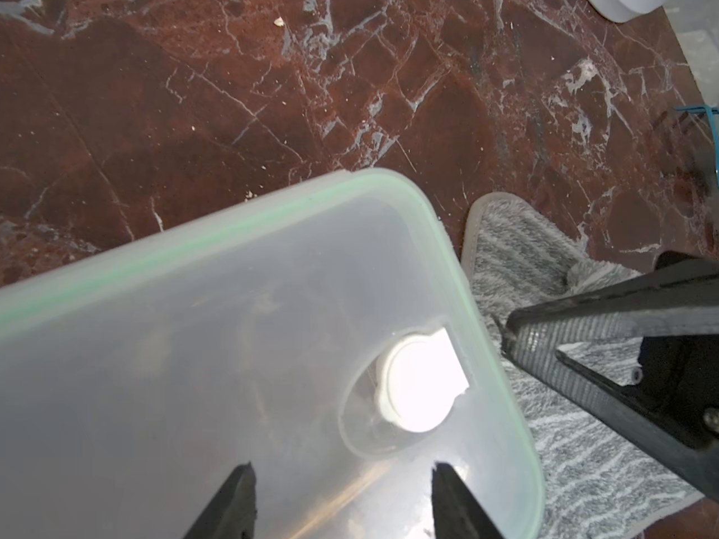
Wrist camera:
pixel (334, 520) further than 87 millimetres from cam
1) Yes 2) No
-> 1) Yes
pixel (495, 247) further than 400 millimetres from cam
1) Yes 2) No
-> 2) No
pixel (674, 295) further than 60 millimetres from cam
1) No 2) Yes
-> 2) Yes
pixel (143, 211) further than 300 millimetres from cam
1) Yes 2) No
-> 2) No
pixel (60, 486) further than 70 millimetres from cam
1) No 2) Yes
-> 2) Yes
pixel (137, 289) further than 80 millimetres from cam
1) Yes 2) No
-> 1) Yes
